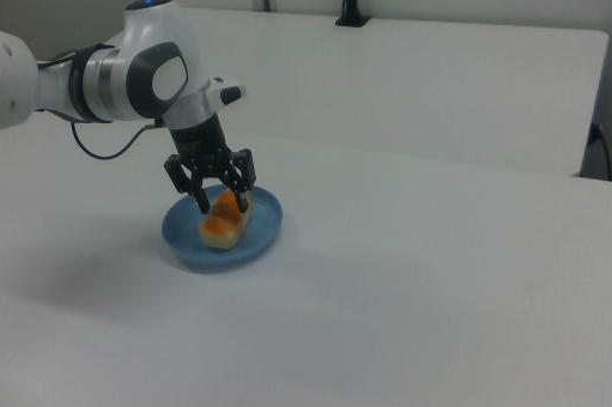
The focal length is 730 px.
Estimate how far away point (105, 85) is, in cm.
91.3
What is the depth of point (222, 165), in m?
1.085
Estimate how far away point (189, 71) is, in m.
0.996
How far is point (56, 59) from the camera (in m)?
0.968
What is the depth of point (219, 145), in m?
1.065
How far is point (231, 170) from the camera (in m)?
1.113
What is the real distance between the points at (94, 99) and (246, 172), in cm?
26.1
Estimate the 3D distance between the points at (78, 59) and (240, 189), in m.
0.311
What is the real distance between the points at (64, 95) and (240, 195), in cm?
31.3
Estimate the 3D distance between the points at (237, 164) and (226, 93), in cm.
10.8
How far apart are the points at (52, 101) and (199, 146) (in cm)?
22.2
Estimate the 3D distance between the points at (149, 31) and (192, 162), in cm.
23.7
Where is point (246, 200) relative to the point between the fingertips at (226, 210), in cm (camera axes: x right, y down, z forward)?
3.0, -1.7, -3.5
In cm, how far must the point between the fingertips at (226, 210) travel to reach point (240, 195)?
4.9
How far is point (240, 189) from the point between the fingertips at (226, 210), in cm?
6.4
